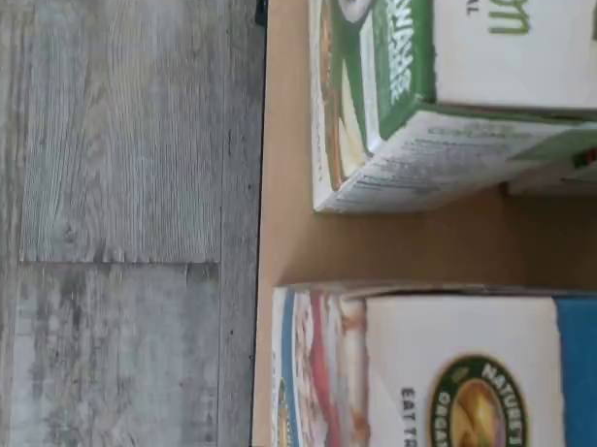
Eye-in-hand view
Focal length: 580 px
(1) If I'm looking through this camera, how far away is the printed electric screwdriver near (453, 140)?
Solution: Printed electric screwdriver not visible.
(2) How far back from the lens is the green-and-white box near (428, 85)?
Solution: 12.8 cm.
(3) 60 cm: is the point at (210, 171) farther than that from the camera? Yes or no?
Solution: No.
